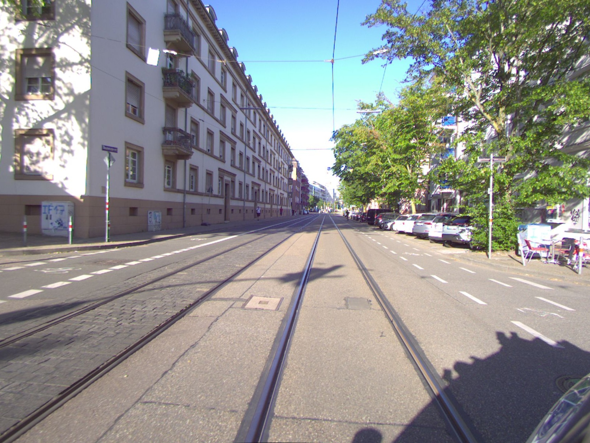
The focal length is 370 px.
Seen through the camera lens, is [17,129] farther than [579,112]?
Yes

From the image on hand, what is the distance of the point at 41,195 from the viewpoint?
1461 cm

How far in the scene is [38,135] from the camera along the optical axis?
14754 mm

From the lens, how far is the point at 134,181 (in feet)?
58.4

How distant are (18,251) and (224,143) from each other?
24.5 m

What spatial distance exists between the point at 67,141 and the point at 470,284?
15157 millimetres

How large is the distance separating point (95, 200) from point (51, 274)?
8.25 m

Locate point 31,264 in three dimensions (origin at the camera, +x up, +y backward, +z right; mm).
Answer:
(-1003, -8529, -6343)

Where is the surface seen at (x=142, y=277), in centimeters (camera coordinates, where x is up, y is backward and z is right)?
(-113, -749, -317)

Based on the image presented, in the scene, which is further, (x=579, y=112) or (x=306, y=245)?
(x=306, y=245)

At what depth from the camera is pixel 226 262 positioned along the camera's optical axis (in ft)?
32.4

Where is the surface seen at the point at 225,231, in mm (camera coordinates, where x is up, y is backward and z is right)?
(-582, -22930, -4374)

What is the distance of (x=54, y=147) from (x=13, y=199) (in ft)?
9.23

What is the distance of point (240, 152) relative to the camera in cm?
4040

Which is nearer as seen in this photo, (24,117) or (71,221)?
(71,221)

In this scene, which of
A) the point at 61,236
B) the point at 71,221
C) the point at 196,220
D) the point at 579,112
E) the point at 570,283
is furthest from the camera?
the point at 196,220

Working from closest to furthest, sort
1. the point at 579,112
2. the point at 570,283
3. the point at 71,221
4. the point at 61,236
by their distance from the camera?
1. the point at 570,283
2. the point at 579,112
3. the point at 71,221
4. the point at 61,236

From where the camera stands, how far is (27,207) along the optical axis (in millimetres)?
14826

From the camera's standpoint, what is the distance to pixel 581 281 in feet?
29.7

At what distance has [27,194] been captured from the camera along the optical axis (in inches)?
576

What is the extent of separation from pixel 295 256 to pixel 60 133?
432 inches

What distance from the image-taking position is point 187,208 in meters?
25.0

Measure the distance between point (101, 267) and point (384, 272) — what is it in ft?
22.2
